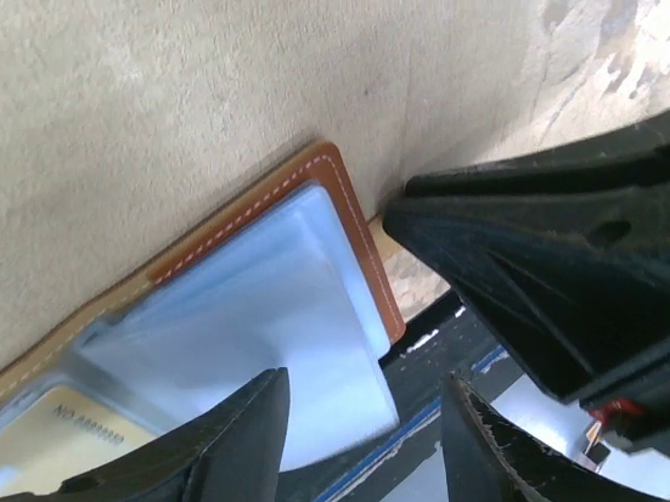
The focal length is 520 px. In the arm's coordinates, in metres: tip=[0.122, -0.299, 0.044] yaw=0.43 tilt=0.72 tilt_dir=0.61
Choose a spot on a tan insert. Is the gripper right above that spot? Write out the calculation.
Tan insert: pixel (51, 430)
Going straight down, the gripper lands at: (308, 329)
Error right in the picture ≈ -0.072 m
Error up in the picture ≈ 0.004 m
Picture right, in the arm's axes = (cos(yaw), sin(yaw)) = (cos(0.43), sin(0.43)) = (0.909, 0.417)
Picture up, in the arm's axes = (-sin(yaw), cos(yaw)) = (-0.417, 0.909)
Move = error right × picture right + error up × picture up = -0.072 × (0.909, 0.417) + 0.004 × (-0.417, 0.909) = (-0.067, -0.026) m
Goal = tip + move = (0.122, -0.299) + (-0.067, -0.026) = (0.055, -0.325) m
Length of the move = √((-0.067)² + (-0.026)²) = 0.072 m
Lined up (within 0.02 m)? 0.072 ≥ 0.02, so no
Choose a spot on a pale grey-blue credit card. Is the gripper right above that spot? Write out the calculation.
Pale grey-blue credit card: pixel (258, 293)
Going straight down, the gripper lands at: (308, 329)
Error right in the picture ≈ -0.013 m
Error up in the picture ≈ 0.020 m
Picture right, in the arm's axes = (cos(yaw), sin(yaw)) = (cos(0.43), sin(0.43)) = (0.909, 0.417)
Picture up, in the arm's axes = (-sin(yaw), cos(yaw)) = (-0.417, 0.909)
Move = error right × picture right + error up × picture up = -0.013 × (0.909, 0.417) + 0.020 × (-0.417, 0.909) = (-0.020, 0.013) m
Goal = tip + move = (0.122, -0.299) + (-0.020, 0.013) = (0.102, -0.286) m
Length of the move = √((-0.020)² + 0.013²) = 0.024 m
Lined up (within 0.02 m)? 0.024 ≥ 0.02, so no
